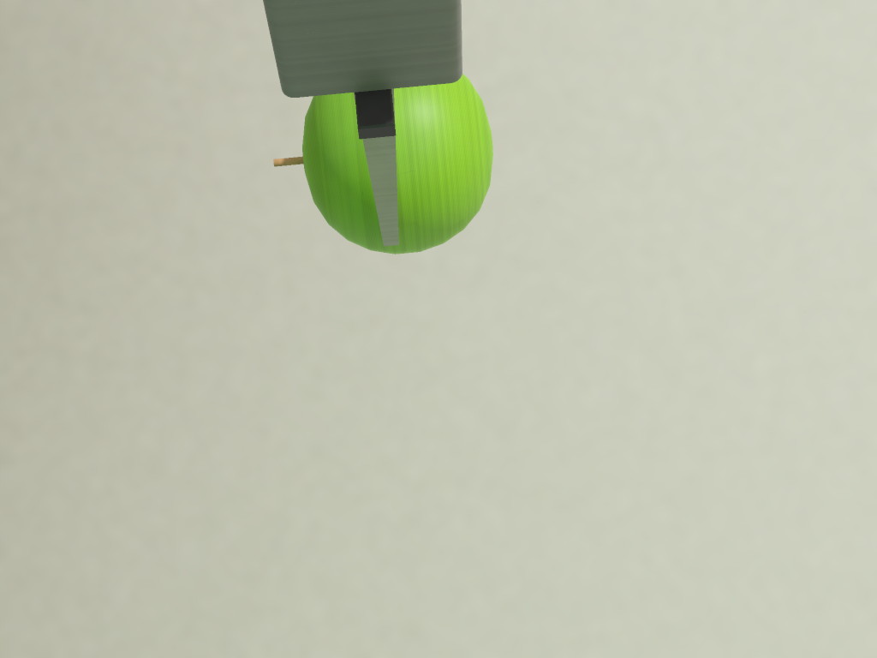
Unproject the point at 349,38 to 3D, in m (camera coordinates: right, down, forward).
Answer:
(-0.021, -0.069, 0.392)

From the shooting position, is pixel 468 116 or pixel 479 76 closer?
pixel 468 116

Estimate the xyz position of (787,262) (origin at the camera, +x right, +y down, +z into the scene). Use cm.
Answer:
(31.5, -6.0, 149.5)

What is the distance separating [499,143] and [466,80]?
1.005 meters

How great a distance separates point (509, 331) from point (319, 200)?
934 mm

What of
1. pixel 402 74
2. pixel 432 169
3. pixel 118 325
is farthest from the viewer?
pixel 118 325

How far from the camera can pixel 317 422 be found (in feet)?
4.733

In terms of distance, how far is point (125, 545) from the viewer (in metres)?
1.403

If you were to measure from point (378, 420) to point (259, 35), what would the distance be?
40.8 centimetres

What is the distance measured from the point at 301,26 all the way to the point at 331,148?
0.145 m

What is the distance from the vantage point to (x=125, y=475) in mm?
1427

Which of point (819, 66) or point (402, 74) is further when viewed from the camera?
point (819, 66)

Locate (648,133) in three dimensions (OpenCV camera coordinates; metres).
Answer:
(0.196, -0.183, 1.547)

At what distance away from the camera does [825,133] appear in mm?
1545

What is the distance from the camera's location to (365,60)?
402 millimetres

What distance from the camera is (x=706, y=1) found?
5.251ft

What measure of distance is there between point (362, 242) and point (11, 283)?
3.324 ft

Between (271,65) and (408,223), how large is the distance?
1077 millimetres

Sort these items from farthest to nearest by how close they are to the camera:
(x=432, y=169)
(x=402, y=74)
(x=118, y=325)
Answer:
(x=118, y=325), (x=432, y=169), (x=402, y=74)

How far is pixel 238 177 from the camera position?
153.4 centimetres

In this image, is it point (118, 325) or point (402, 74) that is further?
point (118, 325)

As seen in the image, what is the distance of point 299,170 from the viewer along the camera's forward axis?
153.6cm

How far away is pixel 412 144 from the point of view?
52.3 centimetres
